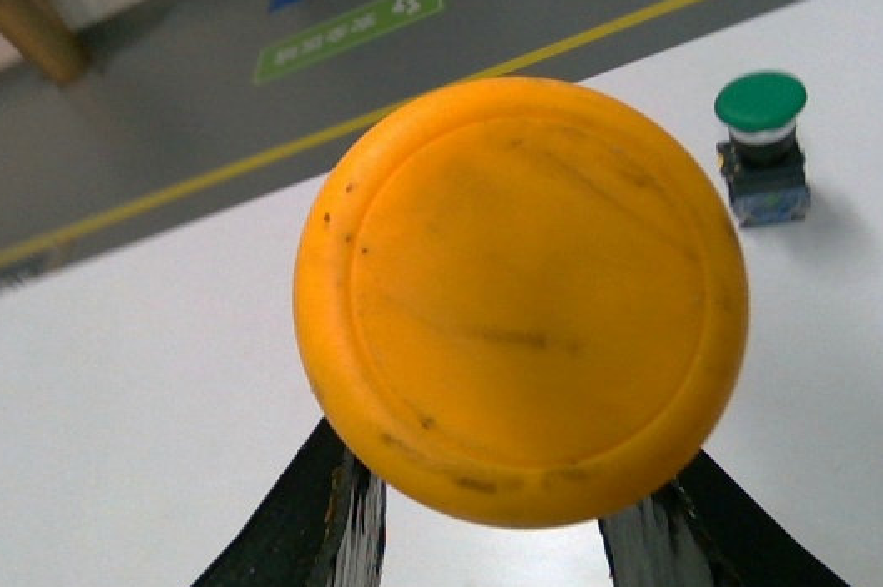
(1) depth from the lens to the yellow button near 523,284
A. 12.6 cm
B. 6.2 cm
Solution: B.
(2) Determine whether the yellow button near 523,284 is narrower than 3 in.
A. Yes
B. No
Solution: A.
